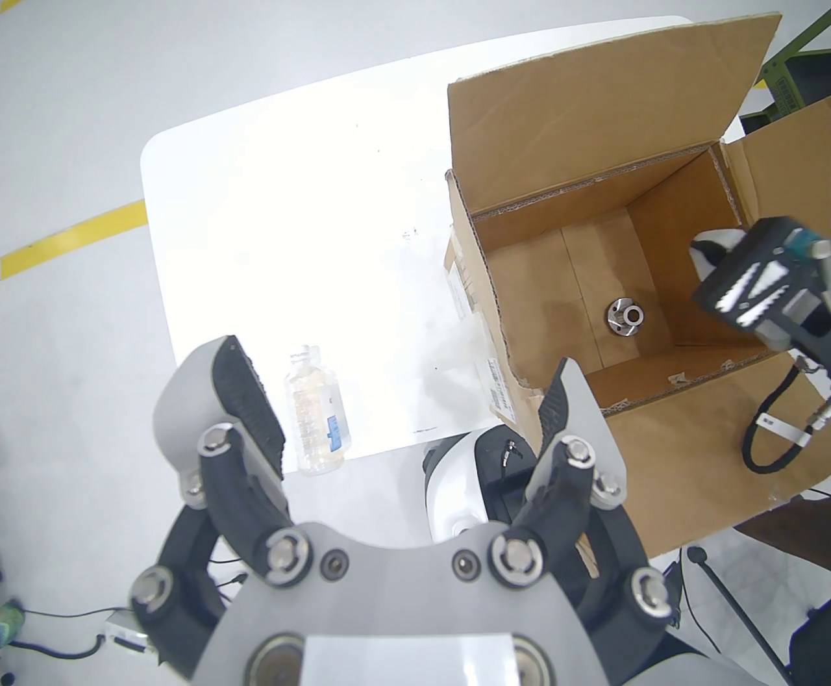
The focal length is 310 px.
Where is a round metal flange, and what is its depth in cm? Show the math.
Location: (624, 315)
Endpoints: (611, 304), (637, 330)
Size in the image = sqrt((637 - 611)**2 + (330 - 304)**2) = 37 px
Physical size ~ 5.2 cm
Distance = focal length * physical size / size in the image = 310 * 5.2 / 37 = 43.6 cm
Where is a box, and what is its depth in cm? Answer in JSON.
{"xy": [587, 175], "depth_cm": 30.4}
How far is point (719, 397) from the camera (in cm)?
28.8
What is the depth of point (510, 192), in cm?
30.0
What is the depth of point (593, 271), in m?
0.459
